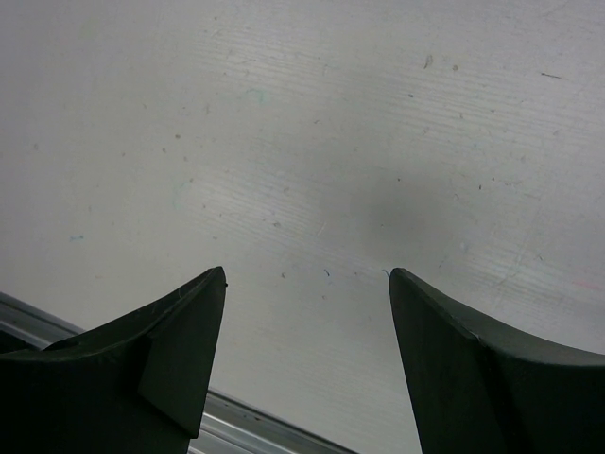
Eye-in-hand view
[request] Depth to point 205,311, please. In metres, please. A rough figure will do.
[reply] about 0.12 metres
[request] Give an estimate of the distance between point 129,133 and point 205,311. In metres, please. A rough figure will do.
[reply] about 0.20 metres
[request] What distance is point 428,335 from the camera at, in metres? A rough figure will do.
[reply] about 0.10 metres
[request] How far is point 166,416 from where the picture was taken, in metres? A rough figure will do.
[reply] about 0.09 metres
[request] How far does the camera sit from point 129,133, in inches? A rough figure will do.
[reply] about 11 inches
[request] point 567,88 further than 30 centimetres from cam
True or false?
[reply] false
